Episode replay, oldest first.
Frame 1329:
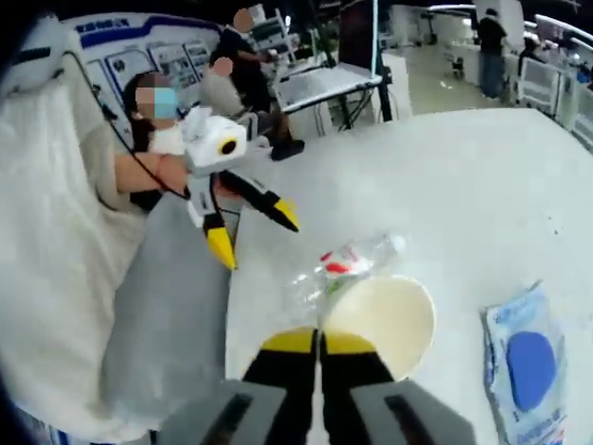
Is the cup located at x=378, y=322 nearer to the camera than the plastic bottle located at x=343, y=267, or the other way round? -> The cup sits closer.
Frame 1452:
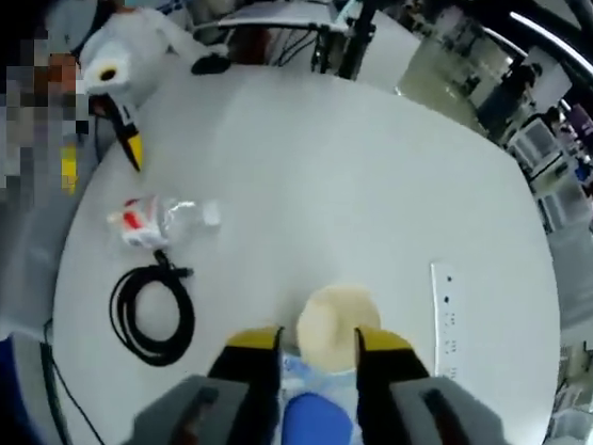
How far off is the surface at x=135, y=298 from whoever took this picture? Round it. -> It's 8 in away.
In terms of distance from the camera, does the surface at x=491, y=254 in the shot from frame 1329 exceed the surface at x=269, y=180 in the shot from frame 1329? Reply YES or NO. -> NO
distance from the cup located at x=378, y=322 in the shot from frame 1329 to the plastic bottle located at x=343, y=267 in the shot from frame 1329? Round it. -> The distance is about 6 in.
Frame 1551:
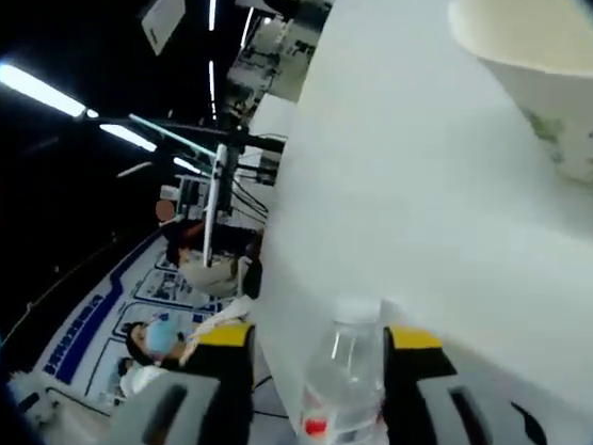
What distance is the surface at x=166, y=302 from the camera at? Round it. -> It's 92 in away.
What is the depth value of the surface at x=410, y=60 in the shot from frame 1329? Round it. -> Roughly 159 in from the viewpoint.
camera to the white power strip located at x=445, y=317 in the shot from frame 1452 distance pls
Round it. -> About 10 in from the camera.
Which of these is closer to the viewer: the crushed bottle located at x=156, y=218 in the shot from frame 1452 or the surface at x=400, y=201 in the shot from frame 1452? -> Should be the crushed bottle located at x=156, y=218 in the shot from frame 1452.
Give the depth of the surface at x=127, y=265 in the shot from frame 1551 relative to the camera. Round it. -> Depth: 117 in.
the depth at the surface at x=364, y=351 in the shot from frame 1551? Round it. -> I'd estimate 5 in.
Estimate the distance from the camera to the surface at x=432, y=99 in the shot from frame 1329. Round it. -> It's about 90 in away.
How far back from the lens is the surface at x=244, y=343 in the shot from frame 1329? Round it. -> Depth: 11 in.
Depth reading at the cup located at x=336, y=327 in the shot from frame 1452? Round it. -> I'd estimate 6 in.
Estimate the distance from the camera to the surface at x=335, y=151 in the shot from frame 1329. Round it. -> It's 21 in away.
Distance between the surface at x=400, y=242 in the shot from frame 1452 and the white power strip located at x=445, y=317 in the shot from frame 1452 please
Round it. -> It comes to 5 in.
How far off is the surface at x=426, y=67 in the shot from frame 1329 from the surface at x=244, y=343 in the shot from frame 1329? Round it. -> About 223 in.
